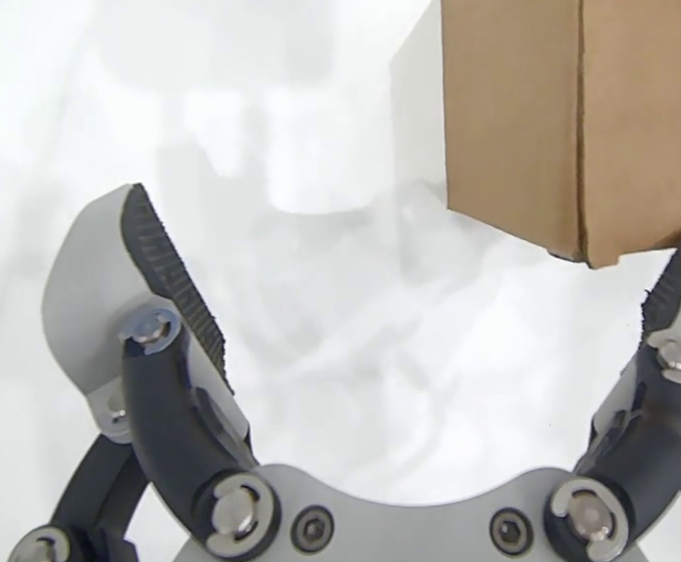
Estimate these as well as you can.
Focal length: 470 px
sensor-to-brown cardboard carton located at (642, 67) distance: 8.4cm
more remote of the spot at pixel (26, 450) and the spot at pixel (274, 26): the spot at pixel (26, 450)
additional distance the spot at pixel (131, 251) beyond the spot at pixel (584, 516): 3.0cm
sensor-to-spot at pixel (616, 421) distance: 7.2cm
